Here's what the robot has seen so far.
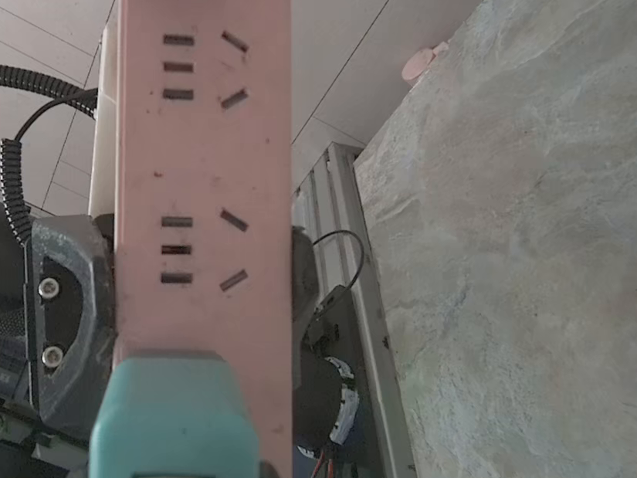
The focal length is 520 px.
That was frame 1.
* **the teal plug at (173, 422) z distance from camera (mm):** 80
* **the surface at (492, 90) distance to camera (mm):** 420
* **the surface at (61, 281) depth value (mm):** 178
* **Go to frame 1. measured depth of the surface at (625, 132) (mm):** 316
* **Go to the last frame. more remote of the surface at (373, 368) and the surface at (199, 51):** surface at (373, 368)
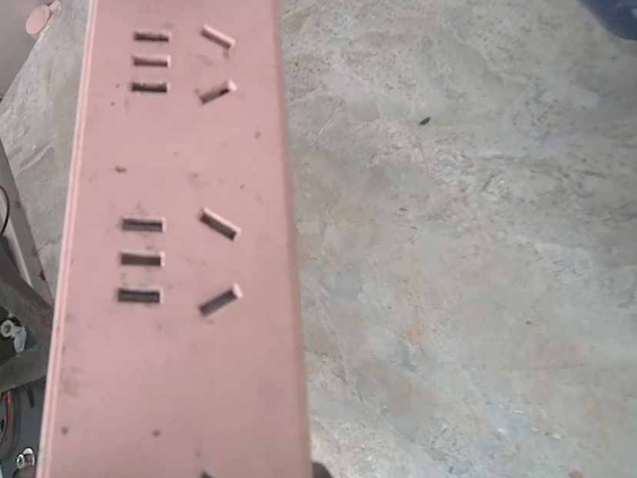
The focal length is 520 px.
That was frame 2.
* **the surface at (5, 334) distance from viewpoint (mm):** 189
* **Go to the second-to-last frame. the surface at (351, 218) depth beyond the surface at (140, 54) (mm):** 412
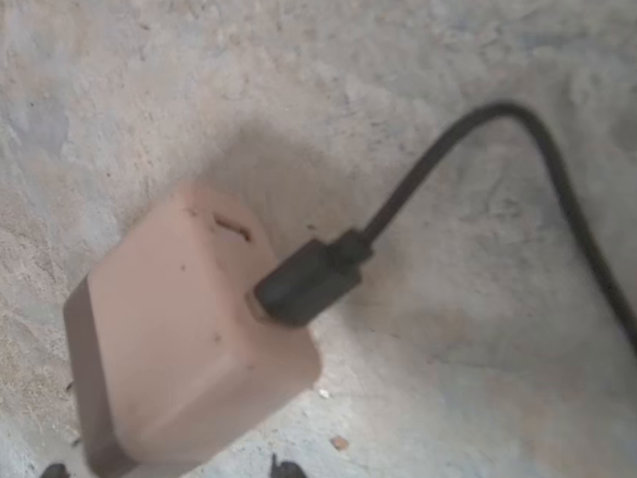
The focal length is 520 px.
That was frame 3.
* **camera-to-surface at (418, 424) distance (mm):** 128
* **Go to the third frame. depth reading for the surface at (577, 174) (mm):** 105
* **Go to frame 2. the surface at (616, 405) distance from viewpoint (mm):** 220
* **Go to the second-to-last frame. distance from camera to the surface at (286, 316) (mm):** 95
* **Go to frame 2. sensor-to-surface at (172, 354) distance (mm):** 84
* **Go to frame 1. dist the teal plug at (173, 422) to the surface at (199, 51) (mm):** 80
